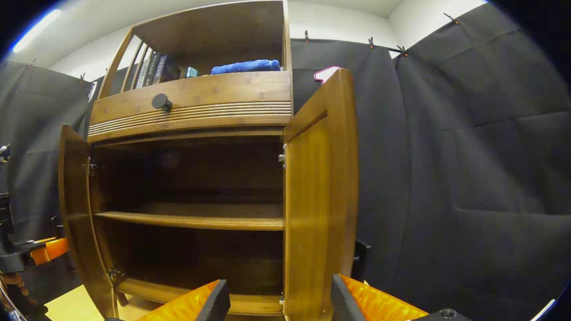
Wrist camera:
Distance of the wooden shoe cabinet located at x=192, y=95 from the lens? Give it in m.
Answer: Close to 0.440 metres.
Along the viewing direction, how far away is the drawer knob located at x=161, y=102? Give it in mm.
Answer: The camera is 394 millimetres from the drawer knob located at x=161, y=102.
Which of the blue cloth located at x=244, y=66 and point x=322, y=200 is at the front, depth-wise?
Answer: Point x=322, y=200 is nearer.
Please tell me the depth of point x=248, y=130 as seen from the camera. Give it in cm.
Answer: Approximately 44.3 centimetres.
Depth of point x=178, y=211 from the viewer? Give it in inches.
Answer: I'd estimate 22.8 inches.
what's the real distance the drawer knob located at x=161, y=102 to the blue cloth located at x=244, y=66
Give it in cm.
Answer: The distance is about 22.5 centimetres.
